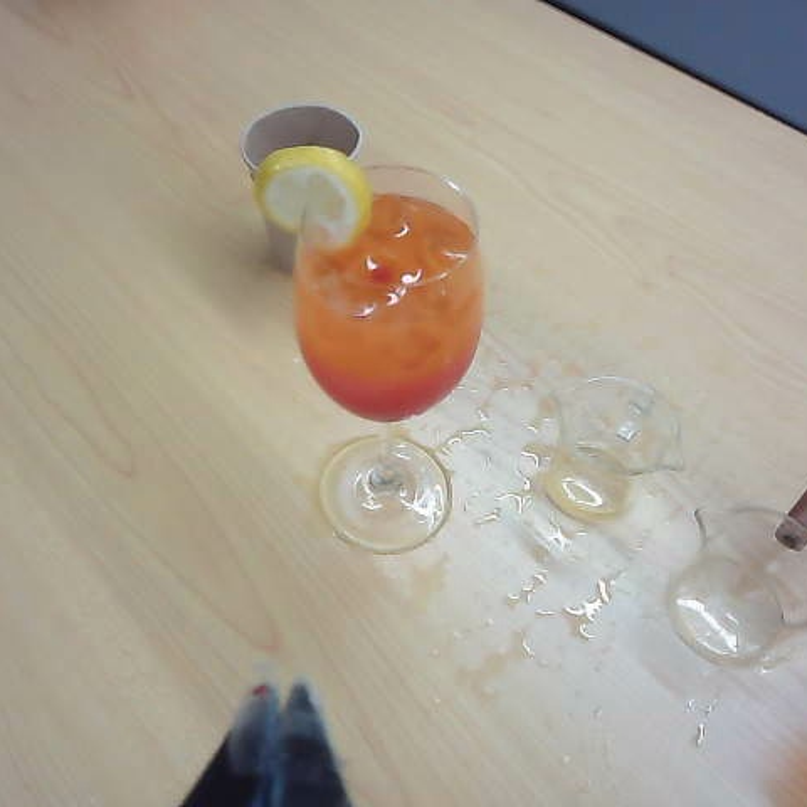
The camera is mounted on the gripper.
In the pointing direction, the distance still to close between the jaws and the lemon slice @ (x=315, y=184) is 20.9 cm.
